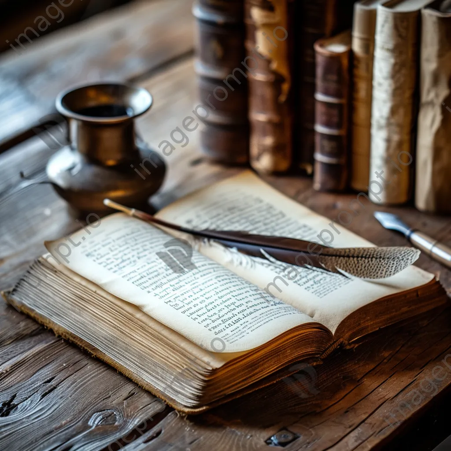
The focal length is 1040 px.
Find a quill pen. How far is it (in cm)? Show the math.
Location: (299, 248)
Endpoints: (103, 201), (410, 264)
Size in pixels = sqrt((410 - 103)**2 + (264 - 201)**2) = 313 px
Actual size ~ 23.8 cm
Depth = focal length * actual size / size in pixels = 1040 * 23.8 / 313 = 79.1 cm
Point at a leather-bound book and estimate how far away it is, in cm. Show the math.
Location: (332, 112)
Endpoints: (330, 190), (334, 37)
Size in pixels = sqrt((334 - 330)**2 + (190 - 37)**2) = 153 px
Actual size ~ 13.1 cm
Depth = focal length * actual size / size in pixels = 1040 * 13.1 / 153 = 89.0 cm
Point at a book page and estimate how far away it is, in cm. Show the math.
Location: (289, 223)
Endpoints: (188, 195), (418, 286)
Size in pixels = sqrt((418 - 188)**2 + (286 - 195)**2) = 247 px
Actual size ~ 20.0 cm
Depth = focal length * actual size / size in pixels = 1040 * 20.0 / 247 = 84.2 cm
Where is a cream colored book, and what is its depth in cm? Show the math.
Location: (211, 297)
Endpoints: (9, 297), (445, 297)
Size in pixels = 445 - 9 = 436 px
Actual size ~ 32.1 cm
Depth = focal length * actual size / size in pixels = 1040 * 32.1 / 436 = 76.6 cm
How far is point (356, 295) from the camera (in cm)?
76.1
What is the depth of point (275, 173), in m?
0.96
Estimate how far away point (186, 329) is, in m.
0.72
